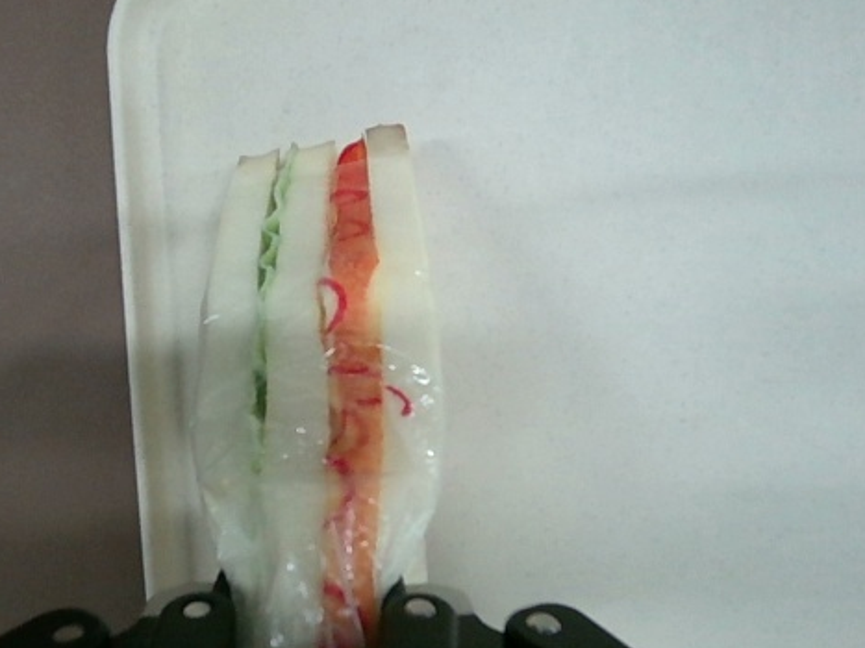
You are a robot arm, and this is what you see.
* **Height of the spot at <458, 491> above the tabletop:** 0 centimeters.
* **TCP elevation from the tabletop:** 6 centimeters.
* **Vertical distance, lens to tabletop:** 22 centimeters.
